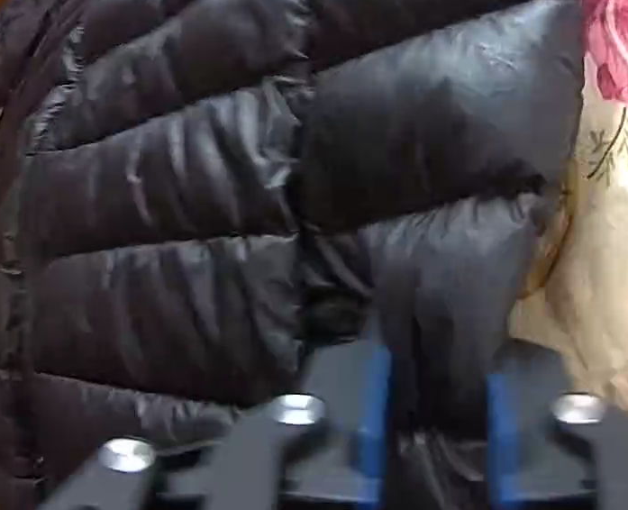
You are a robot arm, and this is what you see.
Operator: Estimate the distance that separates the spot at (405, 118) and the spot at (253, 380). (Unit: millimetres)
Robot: 83 mm
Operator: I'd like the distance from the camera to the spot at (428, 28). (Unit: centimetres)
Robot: 12.5 cm
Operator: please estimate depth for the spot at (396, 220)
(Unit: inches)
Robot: 5.0 in
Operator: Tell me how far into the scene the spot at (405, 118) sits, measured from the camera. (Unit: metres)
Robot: 0.119 m
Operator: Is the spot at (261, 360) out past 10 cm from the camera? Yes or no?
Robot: yes
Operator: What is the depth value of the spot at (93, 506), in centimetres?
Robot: 6.8 cm
